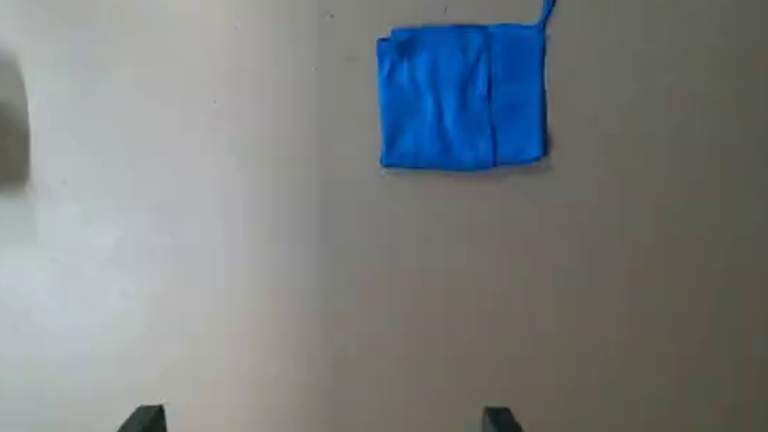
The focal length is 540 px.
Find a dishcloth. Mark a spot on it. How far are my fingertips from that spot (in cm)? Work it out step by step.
Where the fingertips would meet: at (328, 411), depth ≈ 15.6 cm
Dishcloth: at (463, 98), depth ≈ 55.4 cm
Ahead = object depth - fingertip depth = 55.4 - 15.6 = 39.8 cm
Right of the fingertips ≈ 11.9 cm
Down from the fingertips ≈ -18.5 cm
Total distance = √(ahead² + right² + down²) = √(39.8² + 11.9² + (-18.5)²) = 45.5 cm
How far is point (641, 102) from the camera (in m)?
0.554
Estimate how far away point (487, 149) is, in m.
0.557
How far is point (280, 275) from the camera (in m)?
0.604
